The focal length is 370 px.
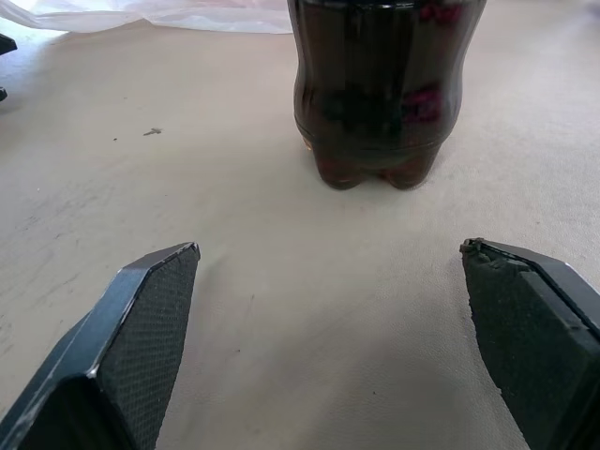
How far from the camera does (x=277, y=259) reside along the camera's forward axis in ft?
0.393

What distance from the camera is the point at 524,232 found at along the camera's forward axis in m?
0.121

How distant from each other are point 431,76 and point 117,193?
0.401ft

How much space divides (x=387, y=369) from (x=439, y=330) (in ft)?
0.061

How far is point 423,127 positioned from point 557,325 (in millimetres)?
71

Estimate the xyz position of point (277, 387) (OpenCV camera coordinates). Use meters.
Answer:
(-0.004, 0.041, 0.092)

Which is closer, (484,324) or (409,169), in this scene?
(484,324)

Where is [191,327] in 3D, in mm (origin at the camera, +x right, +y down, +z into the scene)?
(-29, 29, 105)

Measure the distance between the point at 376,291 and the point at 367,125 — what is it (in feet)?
0.165

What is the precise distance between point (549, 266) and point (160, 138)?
6.26 inches

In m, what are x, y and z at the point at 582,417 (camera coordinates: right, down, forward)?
(0.045, 0.030, 0.057)

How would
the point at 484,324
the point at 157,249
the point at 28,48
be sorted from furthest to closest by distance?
the point at 28,48, the point at 157,249, the point at 484,324

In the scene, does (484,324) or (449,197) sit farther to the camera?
(449,197)

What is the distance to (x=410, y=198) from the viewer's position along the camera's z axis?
0.446 ft

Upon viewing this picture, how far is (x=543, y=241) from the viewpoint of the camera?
11.8 centimetres

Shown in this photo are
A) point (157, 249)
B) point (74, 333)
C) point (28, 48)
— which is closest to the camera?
point (74, 333)

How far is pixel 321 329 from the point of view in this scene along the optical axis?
10.2 cm

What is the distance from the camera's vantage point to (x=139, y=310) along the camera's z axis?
67 mm

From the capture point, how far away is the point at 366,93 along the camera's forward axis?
0.349 feet

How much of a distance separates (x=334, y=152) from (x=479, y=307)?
0.215 ft

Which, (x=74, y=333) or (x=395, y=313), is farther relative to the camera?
(x=395, y=313)

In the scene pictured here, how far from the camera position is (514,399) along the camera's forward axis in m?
0.072

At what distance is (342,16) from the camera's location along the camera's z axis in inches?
3.61
